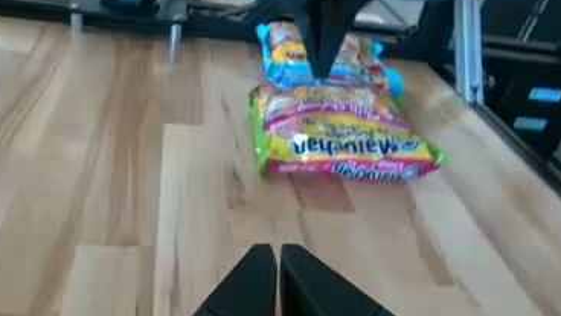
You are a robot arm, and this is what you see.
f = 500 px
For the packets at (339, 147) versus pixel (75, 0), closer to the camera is the packets at (339, 147).
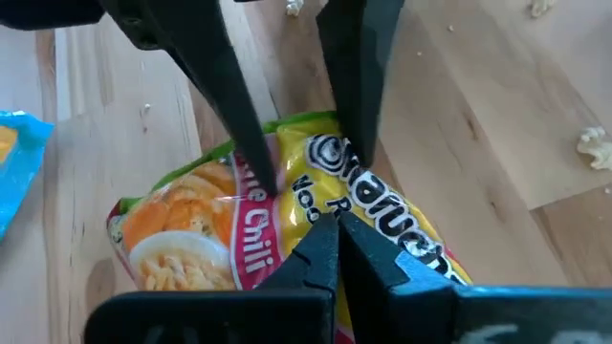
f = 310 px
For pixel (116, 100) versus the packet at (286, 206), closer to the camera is the packet at (286, 206).
